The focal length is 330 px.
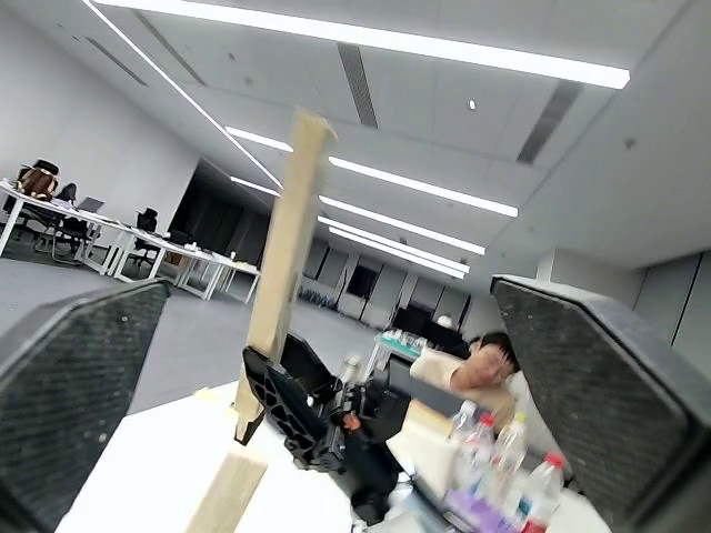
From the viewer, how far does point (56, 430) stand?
0.231ft

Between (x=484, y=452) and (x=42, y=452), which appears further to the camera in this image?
(x=484, y=452)

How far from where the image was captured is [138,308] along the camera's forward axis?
8.7 cm

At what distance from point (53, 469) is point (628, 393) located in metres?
0.116

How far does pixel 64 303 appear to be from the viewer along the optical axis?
0.236 ft

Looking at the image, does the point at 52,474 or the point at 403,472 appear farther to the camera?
the point at 403,472

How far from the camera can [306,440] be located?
23.3 cm

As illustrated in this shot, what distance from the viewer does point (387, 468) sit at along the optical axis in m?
0.272

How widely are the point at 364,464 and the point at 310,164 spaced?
0.714ft

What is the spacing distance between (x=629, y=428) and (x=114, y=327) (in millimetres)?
110

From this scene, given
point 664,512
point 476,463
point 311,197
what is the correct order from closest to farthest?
point 664,512 → point 311,197 → point 476,463

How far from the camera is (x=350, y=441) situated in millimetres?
249

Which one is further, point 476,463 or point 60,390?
point 476,463

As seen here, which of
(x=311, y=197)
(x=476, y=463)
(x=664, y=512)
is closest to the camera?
(x=664, y=512)

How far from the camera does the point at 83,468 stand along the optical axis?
3.04 inches

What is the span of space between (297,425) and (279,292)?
0.093 m

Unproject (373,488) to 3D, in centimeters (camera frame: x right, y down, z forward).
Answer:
(1.8, 16.2, 26.1)

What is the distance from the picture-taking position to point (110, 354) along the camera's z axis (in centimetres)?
7.9

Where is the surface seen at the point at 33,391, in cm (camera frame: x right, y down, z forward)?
(-6.2, 2.2, 6.5)

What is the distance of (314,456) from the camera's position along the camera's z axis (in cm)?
23.6

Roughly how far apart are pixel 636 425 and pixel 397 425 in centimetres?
23.1

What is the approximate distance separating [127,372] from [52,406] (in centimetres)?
1.7

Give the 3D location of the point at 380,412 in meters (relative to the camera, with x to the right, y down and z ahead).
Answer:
(0.023, 0.105, 0.265)
